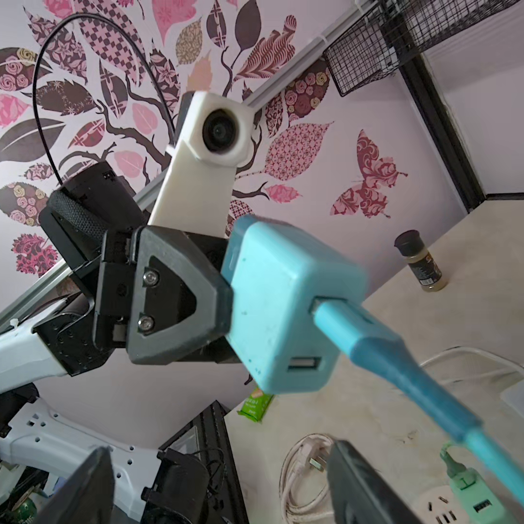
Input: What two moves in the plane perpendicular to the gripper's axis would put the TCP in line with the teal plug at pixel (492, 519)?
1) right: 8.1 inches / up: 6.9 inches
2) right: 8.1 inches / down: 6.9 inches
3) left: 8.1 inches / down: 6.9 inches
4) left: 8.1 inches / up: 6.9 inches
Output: 2
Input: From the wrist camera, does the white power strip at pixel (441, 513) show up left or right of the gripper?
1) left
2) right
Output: 2
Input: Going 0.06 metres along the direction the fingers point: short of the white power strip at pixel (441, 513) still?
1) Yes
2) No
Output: 1
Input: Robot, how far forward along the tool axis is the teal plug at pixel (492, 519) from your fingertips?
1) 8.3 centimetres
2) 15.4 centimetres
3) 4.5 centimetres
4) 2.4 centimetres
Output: 1
